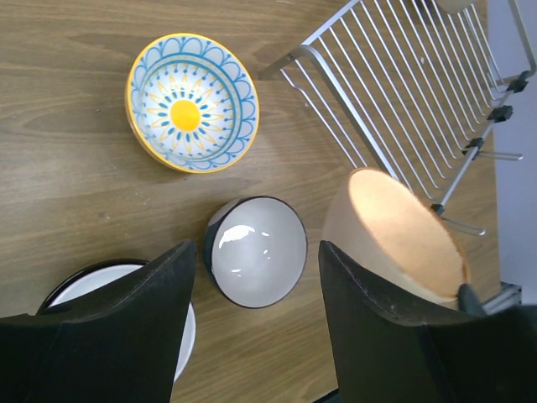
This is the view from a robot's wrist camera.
Seen from the camera, which is farther off, the tan bowl located at x=377, y=222 or the floral-patterned bowl located at x=193, y=104?

the floral-patterned bowl

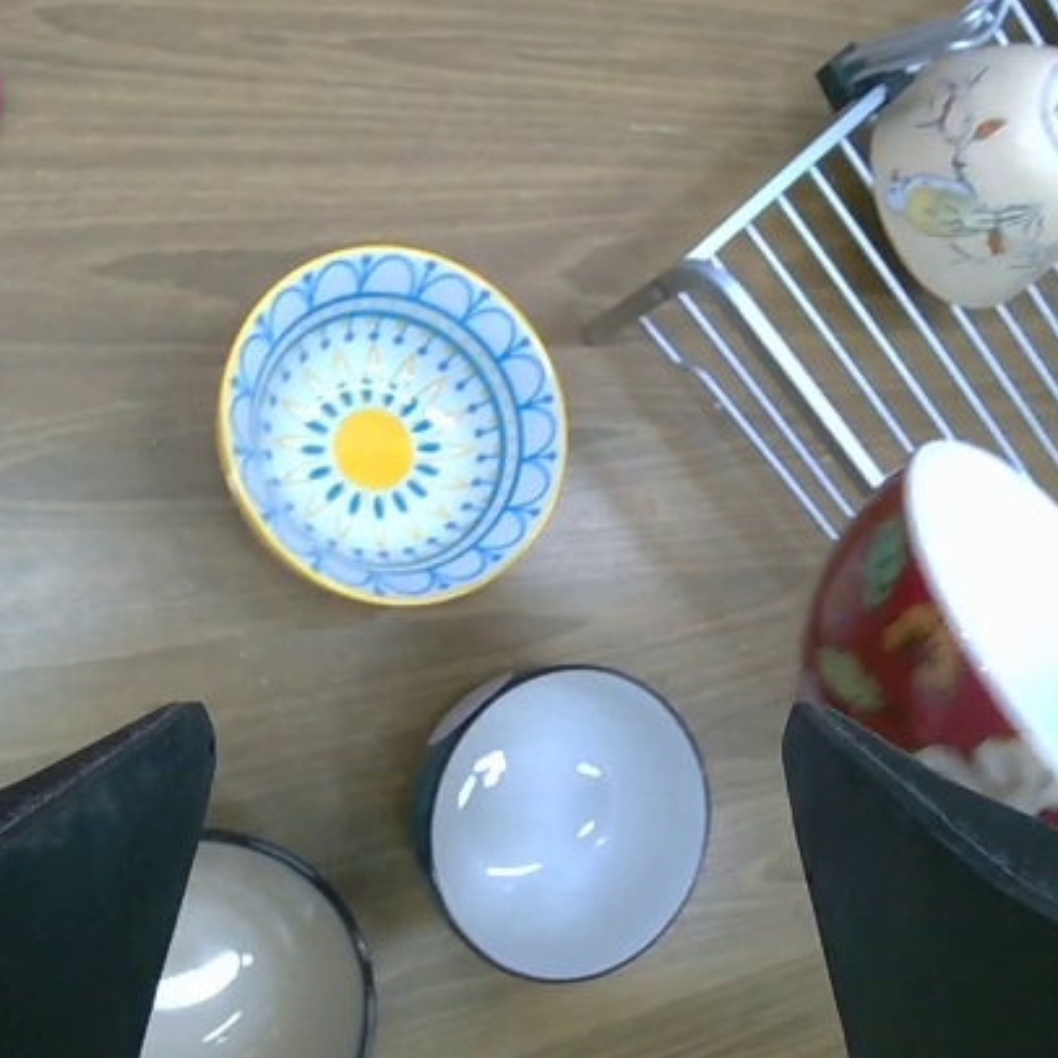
Seen from the camera, which is farther off, the red bowl located at x=975, y=629 or the patterned bowl located at x=389, y=400?

the patterned bowl

